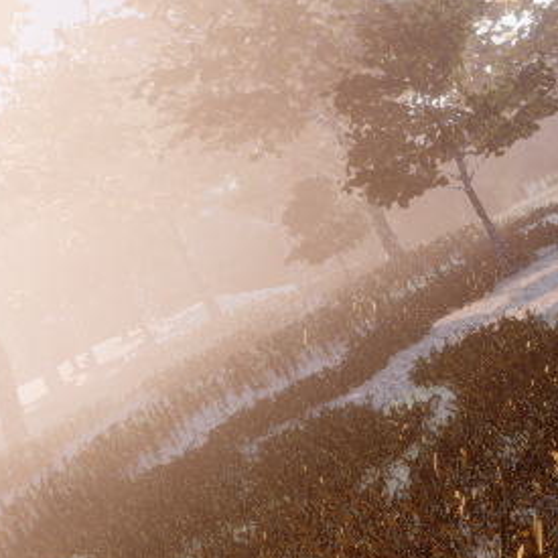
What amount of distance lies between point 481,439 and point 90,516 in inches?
410

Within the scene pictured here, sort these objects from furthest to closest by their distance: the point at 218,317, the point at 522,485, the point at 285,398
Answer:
the point at 218,317, the point at 285,398, the point at 522,485

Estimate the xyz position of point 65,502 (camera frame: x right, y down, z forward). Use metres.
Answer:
(-5.57, 5.65, 19.32)

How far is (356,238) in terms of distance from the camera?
134ft

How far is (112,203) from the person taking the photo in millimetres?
55876

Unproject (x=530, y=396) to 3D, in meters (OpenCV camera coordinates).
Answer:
(3.24, 1.43, 8.47)

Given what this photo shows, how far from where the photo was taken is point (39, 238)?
216 ft

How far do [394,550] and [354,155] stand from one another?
15148 millimetres

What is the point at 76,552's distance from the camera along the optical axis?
45.8 feet

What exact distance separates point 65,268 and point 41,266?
8.12 feet

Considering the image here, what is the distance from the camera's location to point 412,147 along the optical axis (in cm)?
1779

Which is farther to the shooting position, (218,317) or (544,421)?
(218,317)

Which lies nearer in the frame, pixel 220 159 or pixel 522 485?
pixel 522 485

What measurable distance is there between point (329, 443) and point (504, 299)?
284 inches

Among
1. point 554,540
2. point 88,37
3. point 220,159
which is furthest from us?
point 88,37

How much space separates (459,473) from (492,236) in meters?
12.9

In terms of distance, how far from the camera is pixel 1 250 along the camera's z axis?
62202 millimetres

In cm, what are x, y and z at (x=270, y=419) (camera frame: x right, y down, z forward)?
(-11, 293, 1536)

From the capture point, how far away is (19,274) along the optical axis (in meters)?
66.3

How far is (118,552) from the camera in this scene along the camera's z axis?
38.5 feet

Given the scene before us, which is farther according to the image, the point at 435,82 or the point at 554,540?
the point at 435,82

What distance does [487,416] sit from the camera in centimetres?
860

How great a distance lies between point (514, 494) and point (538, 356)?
328 centimetres
